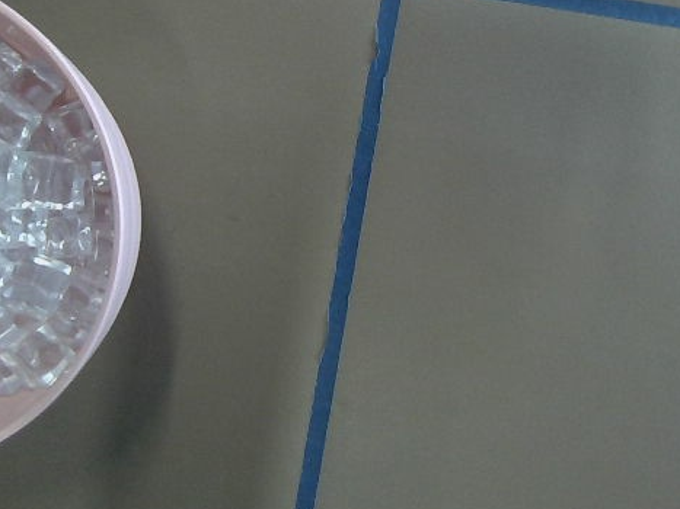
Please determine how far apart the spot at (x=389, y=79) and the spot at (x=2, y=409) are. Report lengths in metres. 0.241 m
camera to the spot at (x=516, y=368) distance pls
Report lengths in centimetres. 35.3 cm
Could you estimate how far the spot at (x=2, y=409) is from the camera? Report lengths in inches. 12.4 in
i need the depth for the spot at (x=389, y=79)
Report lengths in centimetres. 34.5 cm
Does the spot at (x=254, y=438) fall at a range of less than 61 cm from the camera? yes
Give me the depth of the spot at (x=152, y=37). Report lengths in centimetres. 35.3 cm
